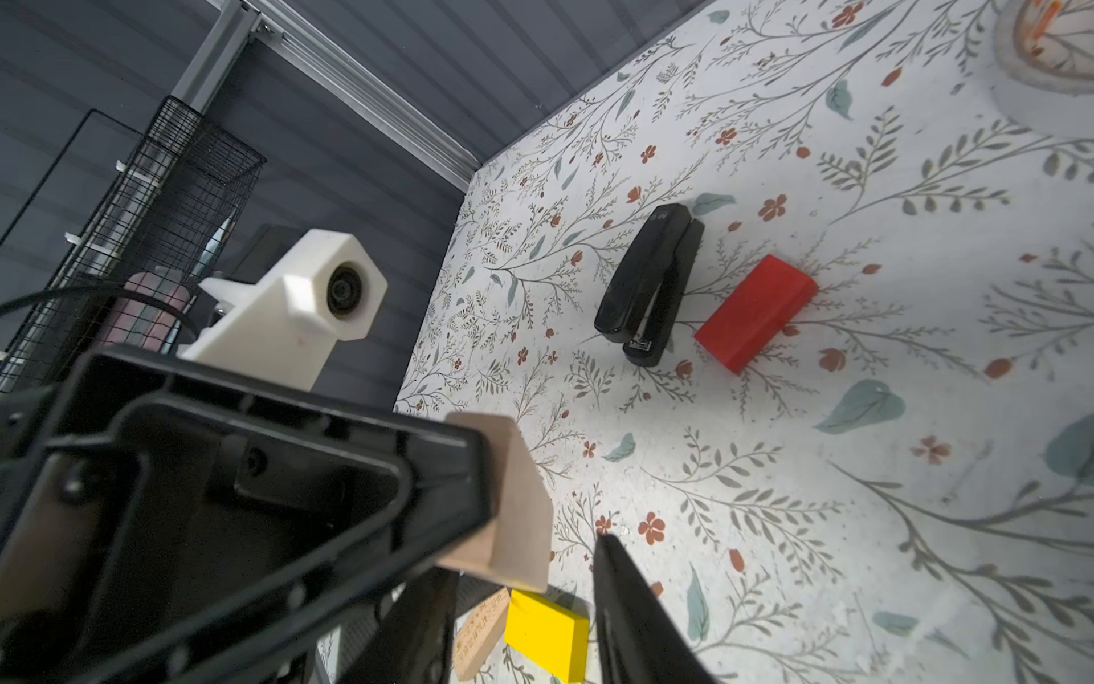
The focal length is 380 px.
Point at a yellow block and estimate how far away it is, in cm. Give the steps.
Position in the image: (545, 630)
Edge pixels: (508, 616), (586, 656)
Apparent span = sqrt((586 - 508)^2 + (656 - 616)^2) = 88 px
Real span: about 5.8 cm
Distance from the camera = focal length * real span / apparent span = 380 * 5.8 / 88 = 25.0 cm
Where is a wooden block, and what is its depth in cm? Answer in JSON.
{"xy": [480, 632], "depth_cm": 27.6}
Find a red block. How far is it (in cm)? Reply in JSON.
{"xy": [776, 288], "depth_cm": 21.0}
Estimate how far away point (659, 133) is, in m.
0.354
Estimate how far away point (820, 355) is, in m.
0.196
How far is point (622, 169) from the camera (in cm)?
37.8
